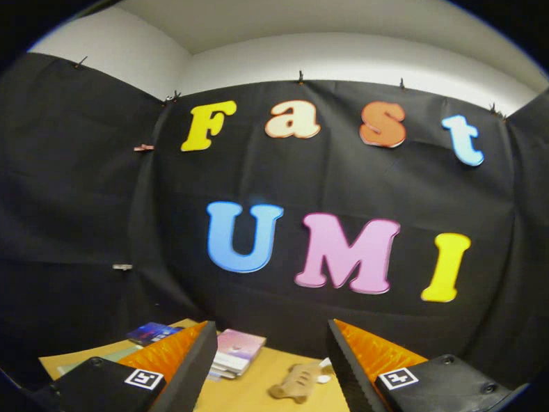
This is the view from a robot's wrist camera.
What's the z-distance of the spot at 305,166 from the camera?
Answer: Roughly 35.0 inches from the viewpoint.
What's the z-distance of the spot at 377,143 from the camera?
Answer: Roughly 32.2 inches from the viewpoint.
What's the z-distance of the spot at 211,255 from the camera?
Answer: Roughly 37.6 inches from the viewpoint.
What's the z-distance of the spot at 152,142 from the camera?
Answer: Roughly 48.8 inches from the viewpoint.
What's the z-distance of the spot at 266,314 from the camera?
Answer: Roughly 32.3 inches from the viewpoint.
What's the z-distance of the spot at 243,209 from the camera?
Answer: Roughly 37.0 inches from the viewpoint.
